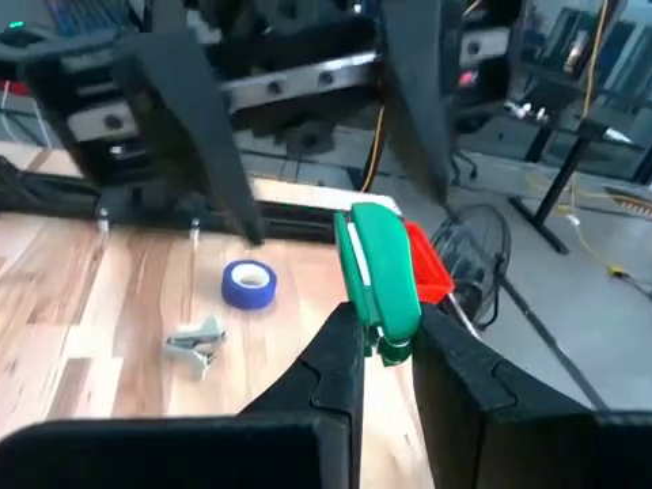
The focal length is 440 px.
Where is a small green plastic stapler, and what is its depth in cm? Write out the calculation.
Location: (381, 279)
Opposite edges: (365, 202), (398, 363)
Size in the image = sqrt((398 - 365)^2 + (363 - 202)^2) = 164 px
Actual size ≈ 4.1 cm
Distance from the camera = focal length * actual size / size in the image = 440 * 4.1 / 164 = 11.0 cm
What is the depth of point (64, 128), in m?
0.154
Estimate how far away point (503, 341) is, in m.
2.023
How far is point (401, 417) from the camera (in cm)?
42.9
